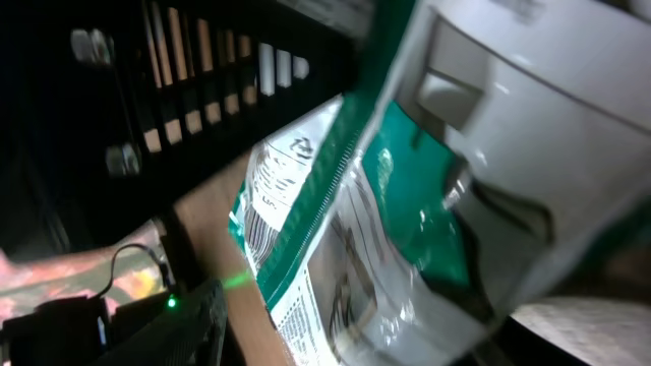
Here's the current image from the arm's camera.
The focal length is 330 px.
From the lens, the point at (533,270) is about 7.1 cm away.
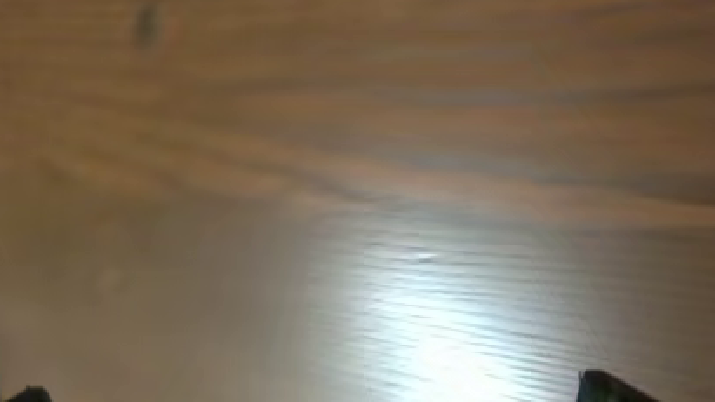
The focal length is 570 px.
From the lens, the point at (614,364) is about 22.0 cm away.
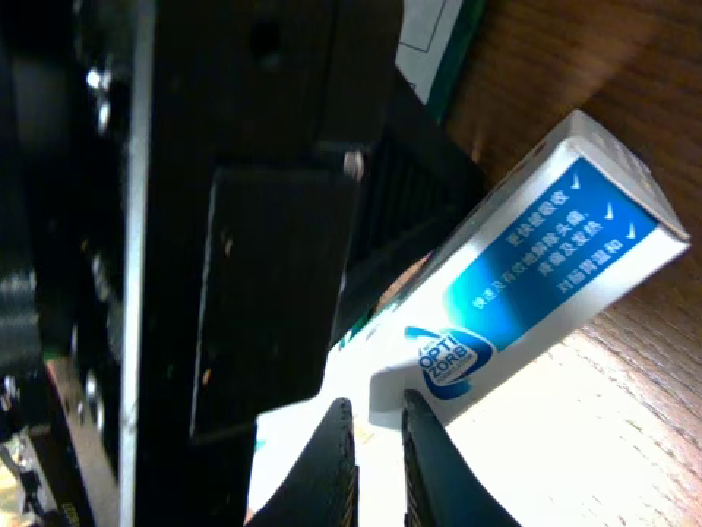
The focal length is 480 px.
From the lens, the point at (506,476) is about 13.4 cm away.
